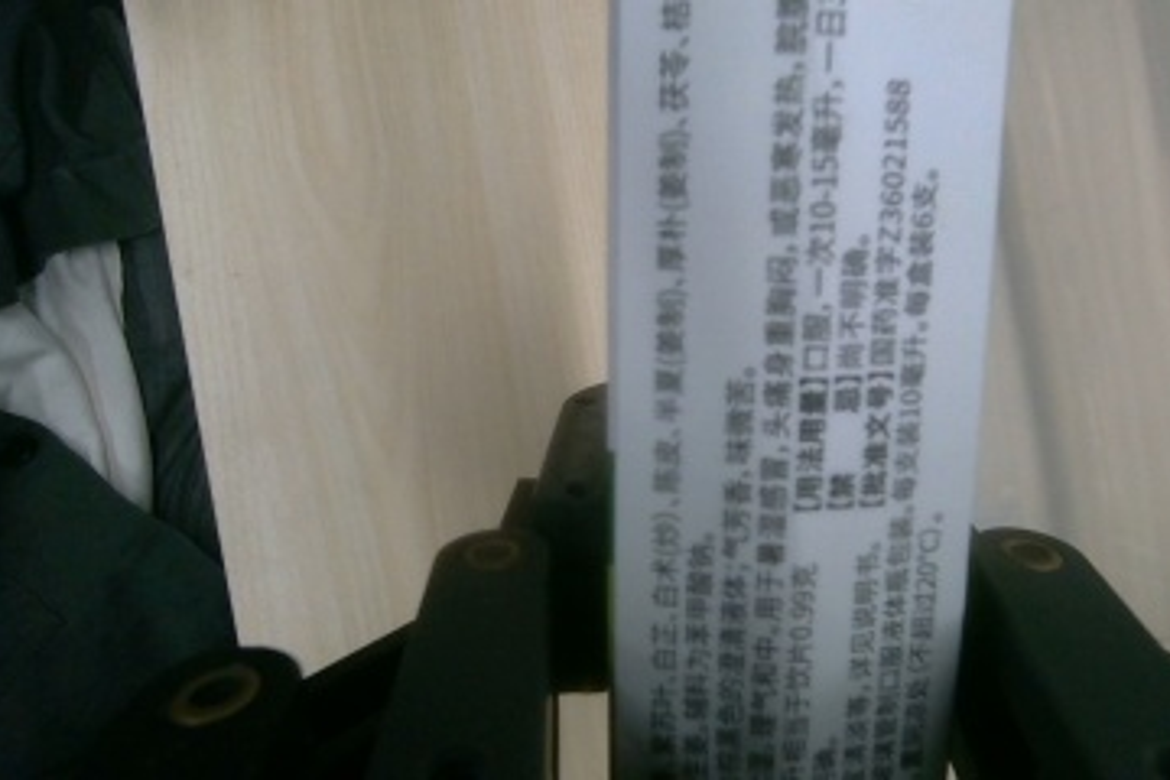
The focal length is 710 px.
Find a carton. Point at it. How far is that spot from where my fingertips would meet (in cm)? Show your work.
Where the fingertips would meet: at (707, 430), depth ≈ 11.2 cm
Carton: at (801, 375), depth ≈ 5.9 cm
Forward = object depth − fingertip depth = 5.9 − 11.2 = -5.3 cm
Right of the fingertips ≈ 0.4 cm
Down from the fingertips ≈ -0.8 cm
Distance = √(forward² + right² + down²) = √((-5.3)² + 0.4² + (-0.8)²) = 5.4 cm
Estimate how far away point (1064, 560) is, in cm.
7.2
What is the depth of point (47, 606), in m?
0.323
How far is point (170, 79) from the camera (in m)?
0.242
